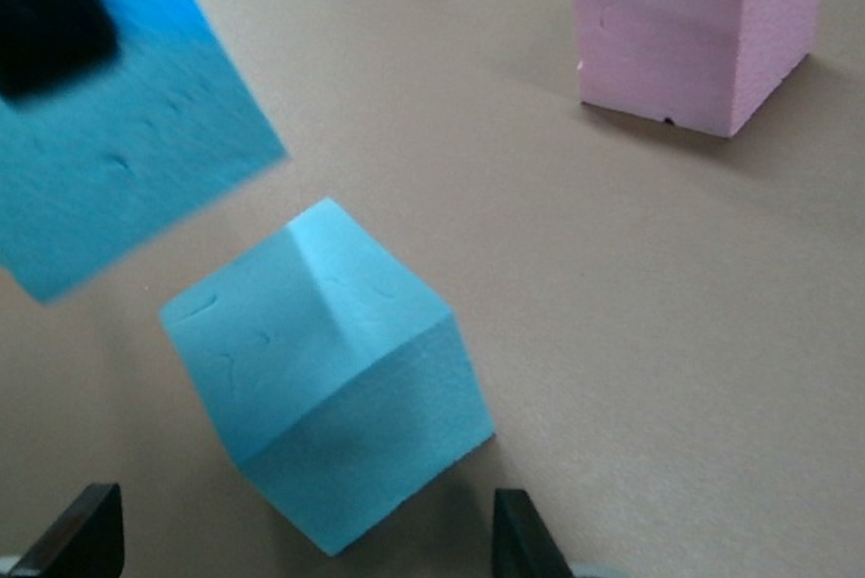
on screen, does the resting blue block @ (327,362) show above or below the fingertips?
above

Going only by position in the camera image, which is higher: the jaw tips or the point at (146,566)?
the jaw tips

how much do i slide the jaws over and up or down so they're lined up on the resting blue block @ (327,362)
right 0.4 cm, then up 4.0 cm

